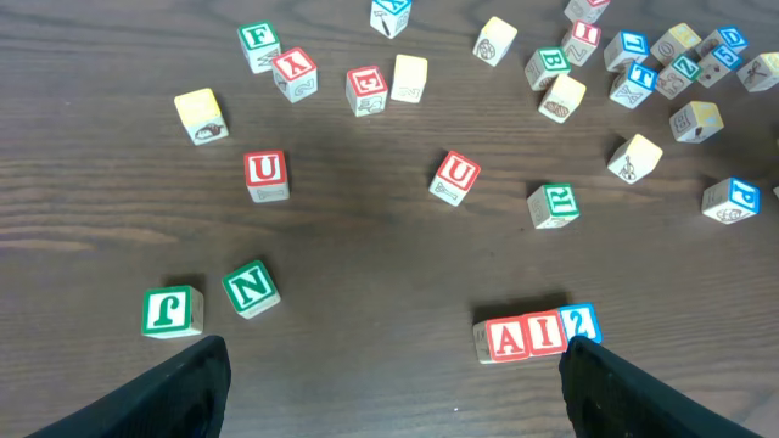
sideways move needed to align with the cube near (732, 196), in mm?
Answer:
right 319 millimeters
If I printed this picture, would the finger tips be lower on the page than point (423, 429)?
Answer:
no
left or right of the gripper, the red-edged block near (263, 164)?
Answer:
left
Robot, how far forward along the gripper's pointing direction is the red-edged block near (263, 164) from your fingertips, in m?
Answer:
approximately 0.228 meters
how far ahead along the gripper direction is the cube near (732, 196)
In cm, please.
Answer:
approximately 27.0 centimeters
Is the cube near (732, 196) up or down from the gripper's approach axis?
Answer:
down
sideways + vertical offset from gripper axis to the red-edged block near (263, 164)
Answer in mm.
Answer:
left 101 millimeters and down 26 millimeters
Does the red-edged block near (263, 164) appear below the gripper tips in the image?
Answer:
no
